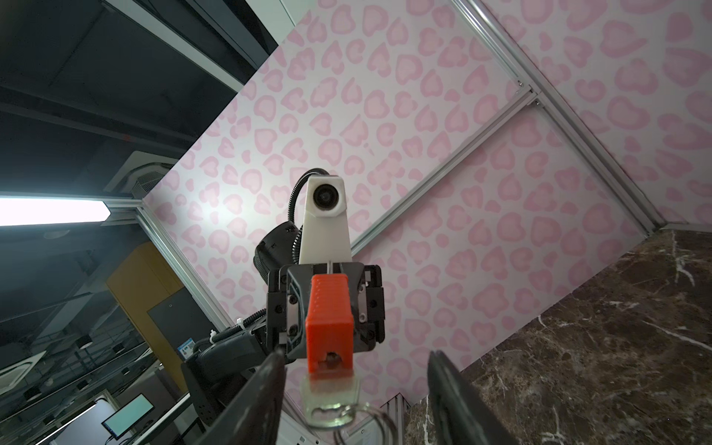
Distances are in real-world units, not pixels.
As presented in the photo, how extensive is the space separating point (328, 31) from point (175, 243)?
0.75m

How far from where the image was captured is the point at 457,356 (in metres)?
0.68

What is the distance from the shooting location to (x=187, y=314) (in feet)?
2.79

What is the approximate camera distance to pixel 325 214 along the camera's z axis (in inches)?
8.45

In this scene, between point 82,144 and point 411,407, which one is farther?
point 82,144

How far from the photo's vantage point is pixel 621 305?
456 mm

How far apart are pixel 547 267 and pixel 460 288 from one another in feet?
0.71

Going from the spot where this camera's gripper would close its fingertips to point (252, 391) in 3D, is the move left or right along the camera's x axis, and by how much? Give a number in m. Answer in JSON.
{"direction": "left", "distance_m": 0.029}

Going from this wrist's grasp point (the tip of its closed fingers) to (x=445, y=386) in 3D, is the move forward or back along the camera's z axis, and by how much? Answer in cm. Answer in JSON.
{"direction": "back", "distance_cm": 2.2}

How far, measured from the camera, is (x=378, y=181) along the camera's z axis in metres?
0.69

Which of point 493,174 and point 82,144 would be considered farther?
point 82,144

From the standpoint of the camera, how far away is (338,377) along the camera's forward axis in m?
0.11

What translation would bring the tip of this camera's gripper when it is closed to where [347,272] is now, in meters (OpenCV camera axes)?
(-0.004, -0.013, 0.105)

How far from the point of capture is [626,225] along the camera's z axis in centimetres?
59.6

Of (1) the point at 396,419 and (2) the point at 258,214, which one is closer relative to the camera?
(1) the point at 396,419

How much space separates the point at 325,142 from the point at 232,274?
18.52 inches

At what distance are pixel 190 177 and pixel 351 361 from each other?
860 mm

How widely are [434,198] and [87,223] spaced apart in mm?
885

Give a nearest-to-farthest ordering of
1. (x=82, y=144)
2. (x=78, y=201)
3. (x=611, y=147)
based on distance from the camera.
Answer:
(x=611, y=147) → (x=78, y=201) → (x=82, y=144)

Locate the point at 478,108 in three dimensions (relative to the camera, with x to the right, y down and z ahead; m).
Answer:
(0.318, -0.275, 0.636)

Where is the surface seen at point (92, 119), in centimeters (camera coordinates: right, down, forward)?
(-210.4, -78.2, 199.9)

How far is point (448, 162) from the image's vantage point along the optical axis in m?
0.63

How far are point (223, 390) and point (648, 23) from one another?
864 millimetres

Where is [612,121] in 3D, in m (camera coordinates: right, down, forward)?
(0.533, -0.197, 0.514)

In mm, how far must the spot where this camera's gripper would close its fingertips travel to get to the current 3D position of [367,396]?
769

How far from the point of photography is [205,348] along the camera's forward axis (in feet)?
1.39

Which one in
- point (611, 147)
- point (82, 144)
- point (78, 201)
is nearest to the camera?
point (611, 147)
